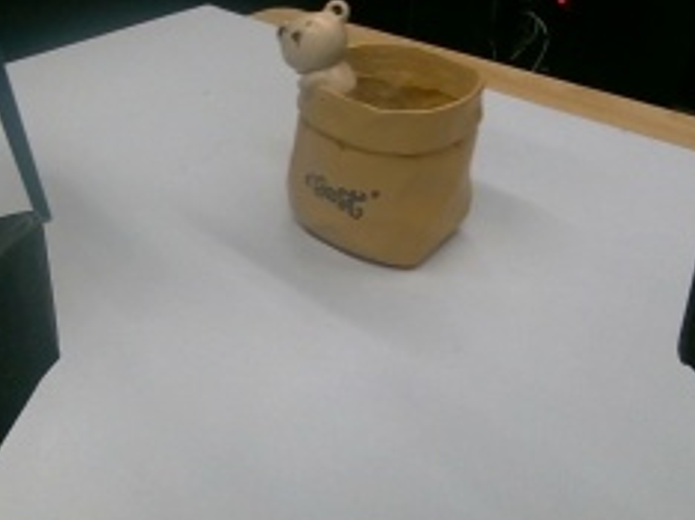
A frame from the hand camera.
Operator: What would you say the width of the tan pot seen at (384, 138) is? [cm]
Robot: 7.5 cm
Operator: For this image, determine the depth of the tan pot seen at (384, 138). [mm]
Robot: 250 mm
